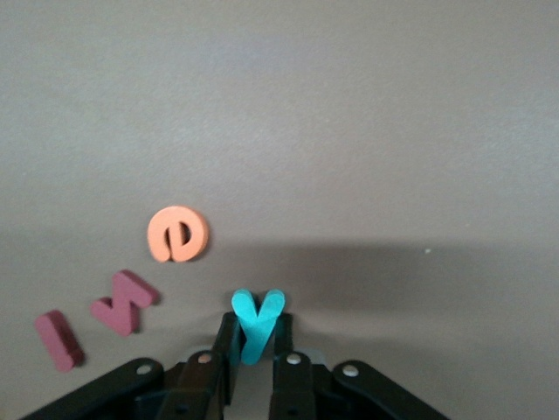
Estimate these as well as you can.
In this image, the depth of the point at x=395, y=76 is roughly 0.15 m.
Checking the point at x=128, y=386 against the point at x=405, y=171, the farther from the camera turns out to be the point at x=405, y=171.
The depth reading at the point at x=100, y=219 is 0.16 m.
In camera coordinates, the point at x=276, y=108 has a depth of 0.16 m.
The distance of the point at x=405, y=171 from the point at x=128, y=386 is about 0.14 m.
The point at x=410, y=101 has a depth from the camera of 0.15 m.
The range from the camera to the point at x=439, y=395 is 0.16 m.
